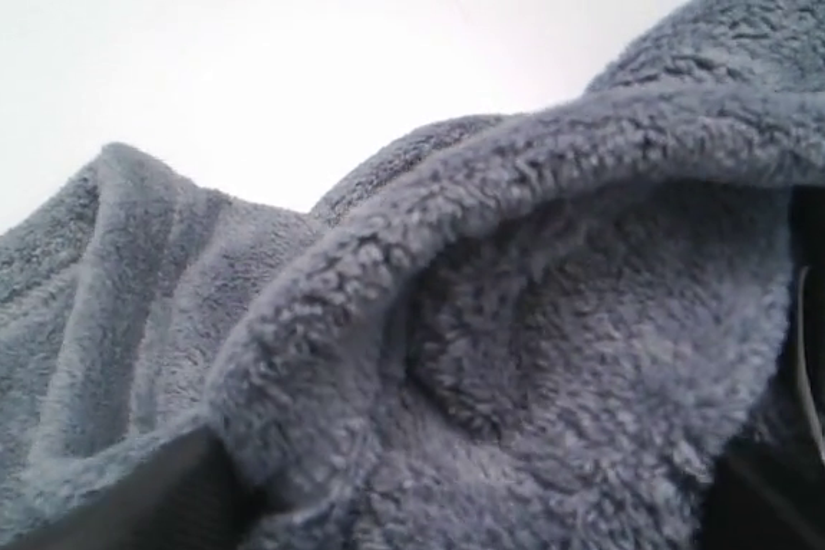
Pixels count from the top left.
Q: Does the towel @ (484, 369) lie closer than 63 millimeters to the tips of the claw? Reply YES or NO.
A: YES
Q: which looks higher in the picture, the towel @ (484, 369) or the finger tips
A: the towel @ (484, 369)
